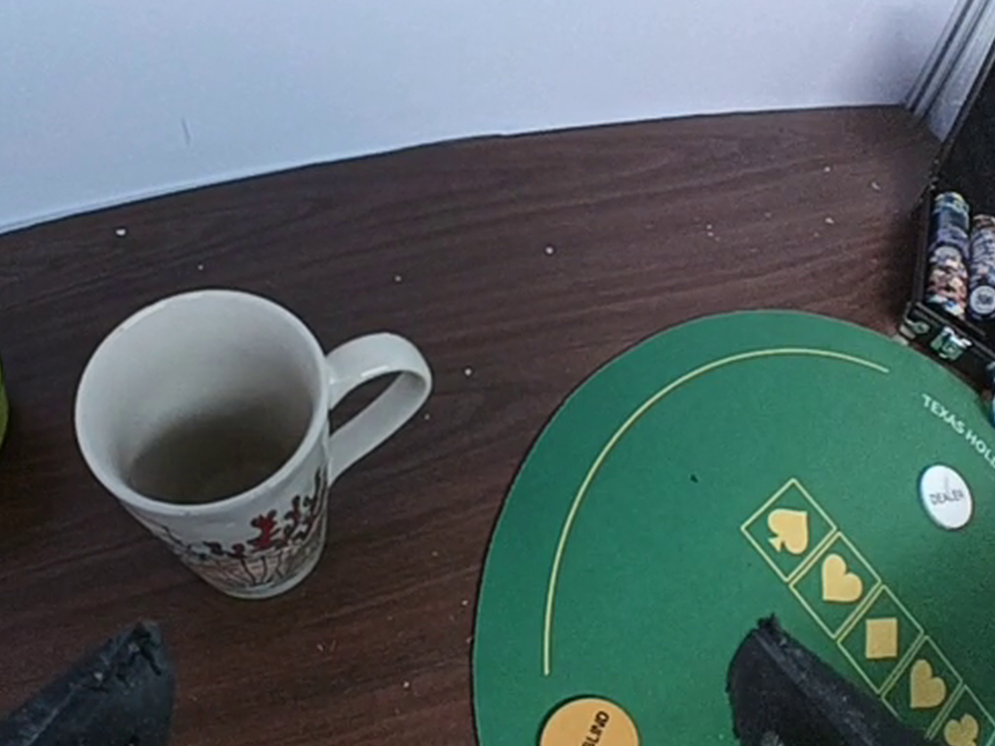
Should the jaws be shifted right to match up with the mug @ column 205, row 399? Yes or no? no
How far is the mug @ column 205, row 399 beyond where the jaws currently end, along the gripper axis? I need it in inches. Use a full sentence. The remaining forward travel before the fingers are even with the mug @ column 205, row 399 is 7.1 inches.
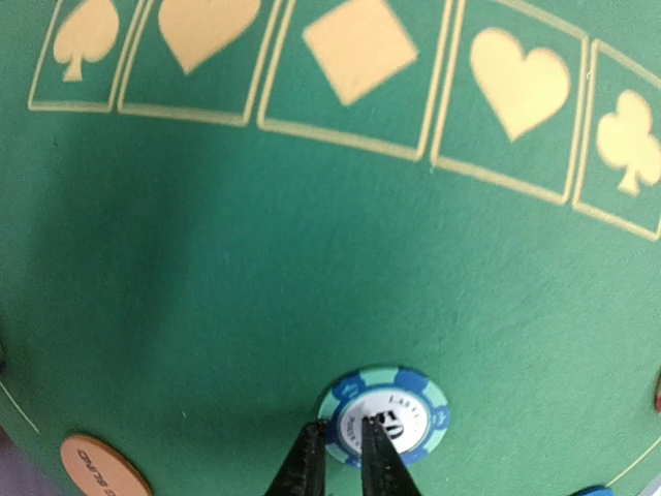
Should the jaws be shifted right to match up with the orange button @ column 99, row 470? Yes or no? no
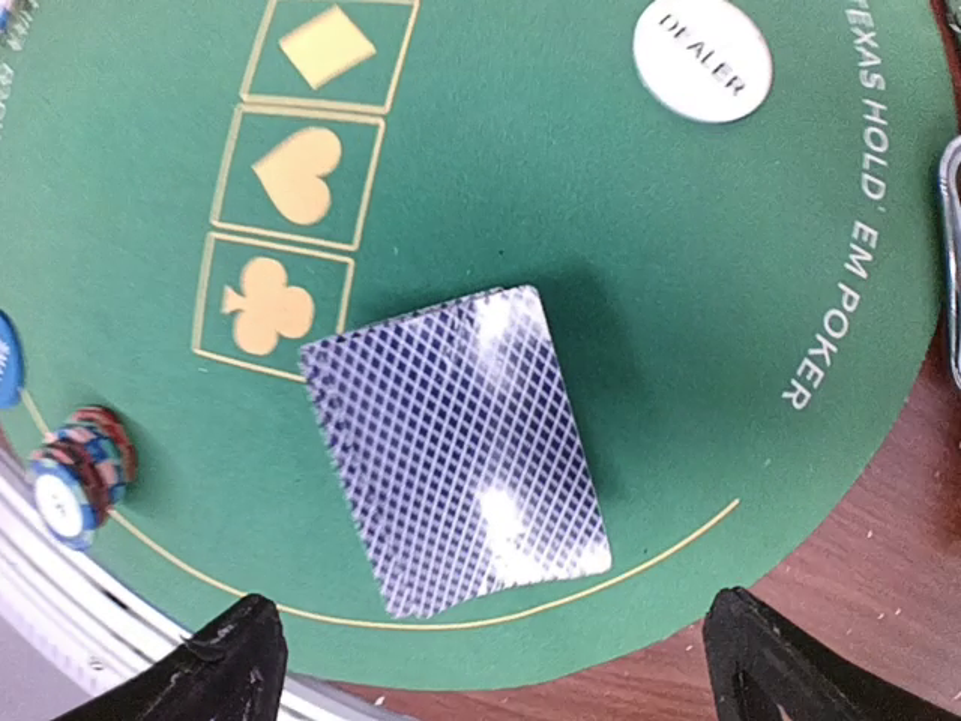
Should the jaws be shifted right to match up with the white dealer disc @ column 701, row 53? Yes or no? yes
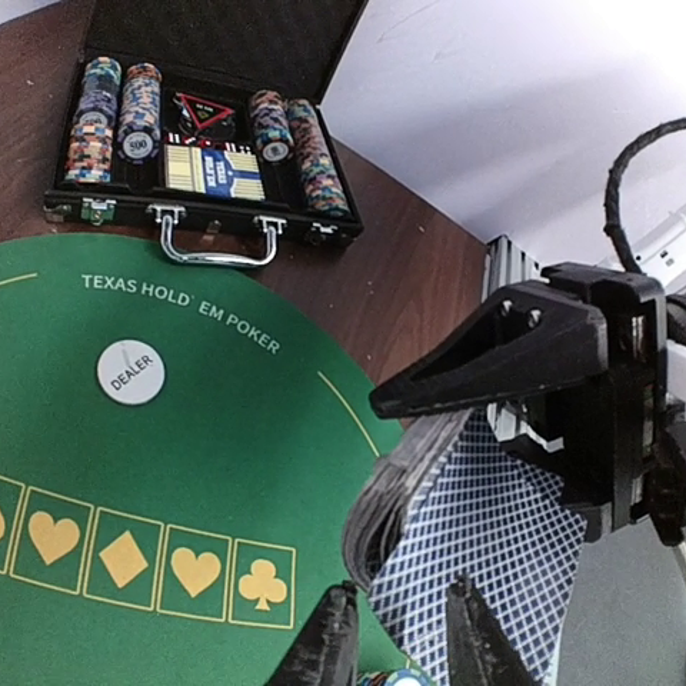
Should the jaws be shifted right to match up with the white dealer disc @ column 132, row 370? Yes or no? no
